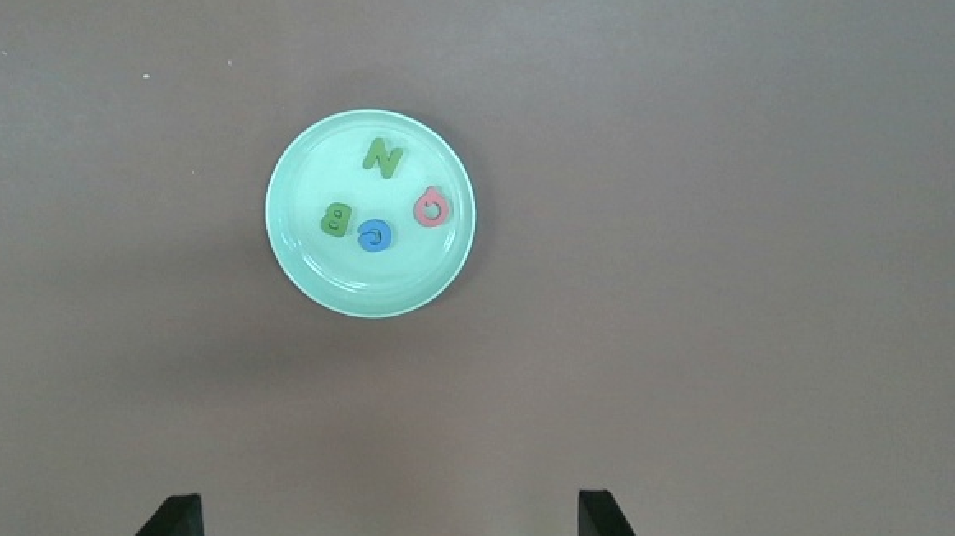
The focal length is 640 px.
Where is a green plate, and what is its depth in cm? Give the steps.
Pixel: (369, 203)
Edge pixels: (267, 213), (474, 213)
Apparent size = 474 - 267 = 207 px
True size ≈ 19.5 cm
Distance = focal length * true size / apparent size = 640 * 19.5 / 207 = 60.3 cm
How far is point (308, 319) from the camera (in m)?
0.651
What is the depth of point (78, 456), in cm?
69.2
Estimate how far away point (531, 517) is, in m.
0.700
